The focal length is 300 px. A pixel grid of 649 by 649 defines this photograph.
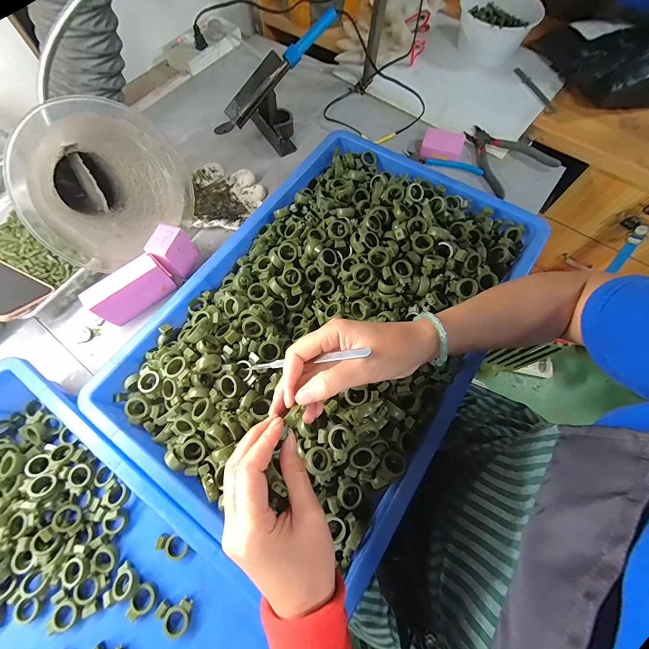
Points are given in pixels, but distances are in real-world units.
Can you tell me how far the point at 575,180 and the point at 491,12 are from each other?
455mm

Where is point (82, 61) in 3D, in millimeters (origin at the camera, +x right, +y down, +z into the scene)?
(-364, -395, 445)

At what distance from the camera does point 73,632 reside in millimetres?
324

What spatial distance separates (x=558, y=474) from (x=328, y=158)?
1.733 feet

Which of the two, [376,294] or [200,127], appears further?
[200,127]

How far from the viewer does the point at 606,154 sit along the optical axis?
0.585 meters

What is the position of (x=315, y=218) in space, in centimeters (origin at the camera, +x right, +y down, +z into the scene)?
(-1.4, -15.7, 44.1)

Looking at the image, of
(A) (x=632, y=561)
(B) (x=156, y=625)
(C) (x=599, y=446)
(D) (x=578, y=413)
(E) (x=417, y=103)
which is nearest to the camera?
(A) (x=632, y=561)

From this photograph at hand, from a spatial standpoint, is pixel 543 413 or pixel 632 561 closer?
pixel 632 561

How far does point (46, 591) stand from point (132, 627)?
0.351ft

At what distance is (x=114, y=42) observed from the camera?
463 millimetres

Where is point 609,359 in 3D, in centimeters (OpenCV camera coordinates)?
(26.9, 3.3, 28.6)

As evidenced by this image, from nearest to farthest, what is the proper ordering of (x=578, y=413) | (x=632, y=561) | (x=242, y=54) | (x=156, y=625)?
(x=632, y=561) → (x=156, y=625) → (x=242, y=54) → (x=578, y=413)

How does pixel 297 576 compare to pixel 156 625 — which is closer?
pixel 297 576

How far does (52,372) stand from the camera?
448 millimetres

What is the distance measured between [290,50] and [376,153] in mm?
252

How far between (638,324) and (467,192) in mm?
284

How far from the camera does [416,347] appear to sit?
261 mm

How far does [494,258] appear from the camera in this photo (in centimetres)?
41.7

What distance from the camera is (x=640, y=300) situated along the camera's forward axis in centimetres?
26.6

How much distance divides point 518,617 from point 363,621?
35.6 centimetres

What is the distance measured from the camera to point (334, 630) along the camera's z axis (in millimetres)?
208

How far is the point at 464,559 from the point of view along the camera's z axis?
1.020 ft
